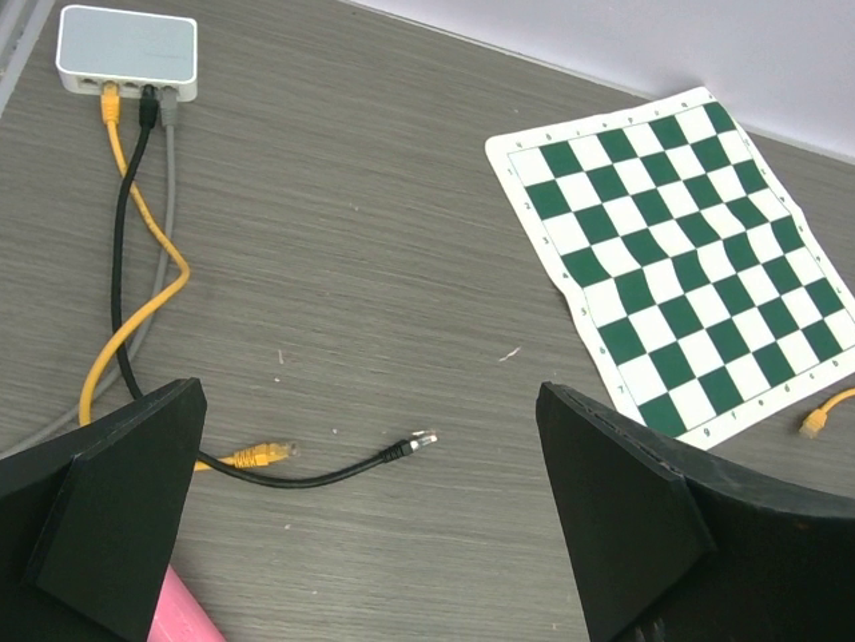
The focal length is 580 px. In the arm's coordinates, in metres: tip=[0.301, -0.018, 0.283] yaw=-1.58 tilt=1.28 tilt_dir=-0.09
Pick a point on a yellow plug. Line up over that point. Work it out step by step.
Yellow plug: at (259, 455)
Going straight down, the gripper lands at: (274, 499)
Offset right in the picture ~ -0.013 m
Offset up in the picture ~ 0.026 m
Picture right, in the arm's axes = (cos(yaw), sin(yaw)) = (cos(-1.58), sin(-1.58)) = (-0.009, -1.000)
Picture up, in the arm's axes = (-sin(yaw), cos(yaw)) = (1.000, -0.009)
Move = offset right * picture right + offset up * picture up = -0.013 * (-0.009, -1.000) + 0.026 * (1.000, -0.009) = (0.026, 0.013) m
Goal = tip + move = (0.301, -0.018) + (0.026, 0.013) = (0.327, -0.005) m
Length of the move = sqrt(0.026**2 + 0.013**2) = 0.029 m
Lined up before moving (within 0.02 m)? 0.029 >= 0.02, so no
